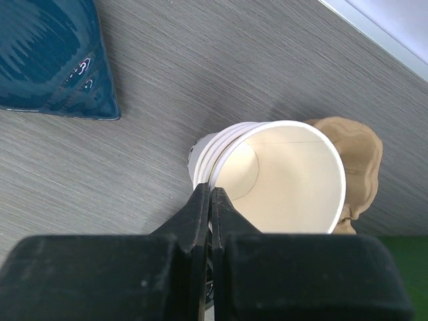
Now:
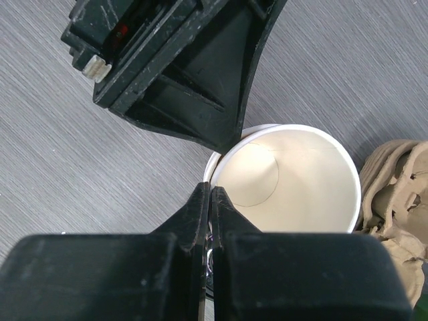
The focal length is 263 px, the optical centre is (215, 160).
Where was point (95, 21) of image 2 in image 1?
moved
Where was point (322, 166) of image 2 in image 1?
moved
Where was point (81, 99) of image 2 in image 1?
[10, 180]
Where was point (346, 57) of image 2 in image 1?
[239, 59]
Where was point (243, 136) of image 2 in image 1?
moved
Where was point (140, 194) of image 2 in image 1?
hidden
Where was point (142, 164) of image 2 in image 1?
[89, 217]
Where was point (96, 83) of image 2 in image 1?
moved
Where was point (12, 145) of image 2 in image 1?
out of view
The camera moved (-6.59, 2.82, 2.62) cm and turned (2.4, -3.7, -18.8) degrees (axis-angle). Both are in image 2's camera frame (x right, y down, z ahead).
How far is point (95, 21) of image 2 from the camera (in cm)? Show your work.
Match in image 1: it moved, so can't triangulate
Depth ≈ 8.0 cm
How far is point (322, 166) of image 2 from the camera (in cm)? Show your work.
Match in image 1: it moved, so can't triangulate
Depth ≈ 16.5 cm
